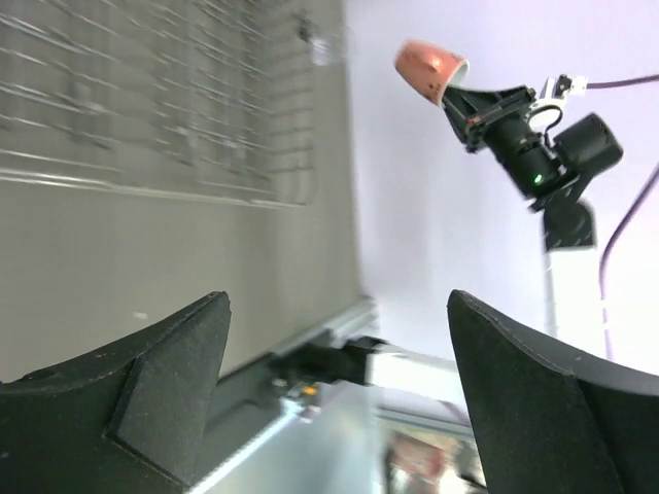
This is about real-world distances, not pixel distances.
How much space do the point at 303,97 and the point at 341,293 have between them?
40.5cm

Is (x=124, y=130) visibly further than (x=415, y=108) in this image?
No

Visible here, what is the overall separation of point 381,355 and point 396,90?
59.4 centimetres

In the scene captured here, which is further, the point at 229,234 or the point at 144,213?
the point at 229,234

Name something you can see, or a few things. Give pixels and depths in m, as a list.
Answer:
- held pink mug (432,70): 0.570 m
- rack (154,93): 0.469 m

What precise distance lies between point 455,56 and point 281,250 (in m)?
0.40

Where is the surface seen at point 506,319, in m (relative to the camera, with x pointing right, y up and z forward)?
(0.047, -0.020, 0.111)

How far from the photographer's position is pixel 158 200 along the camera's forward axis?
18.78 inches

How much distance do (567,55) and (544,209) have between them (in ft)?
1.36

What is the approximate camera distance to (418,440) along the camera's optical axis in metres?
1.06

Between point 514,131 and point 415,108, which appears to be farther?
point 415,108

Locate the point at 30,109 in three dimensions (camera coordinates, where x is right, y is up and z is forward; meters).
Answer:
(-0.274, 0.124, 0.357)

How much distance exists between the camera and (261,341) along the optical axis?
2.100ft

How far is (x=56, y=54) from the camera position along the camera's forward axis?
0.38 meters

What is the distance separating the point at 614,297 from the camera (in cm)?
73.9

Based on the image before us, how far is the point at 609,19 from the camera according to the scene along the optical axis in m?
0.70

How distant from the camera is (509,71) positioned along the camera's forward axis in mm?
784

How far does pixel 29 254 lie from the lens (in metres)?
0.36
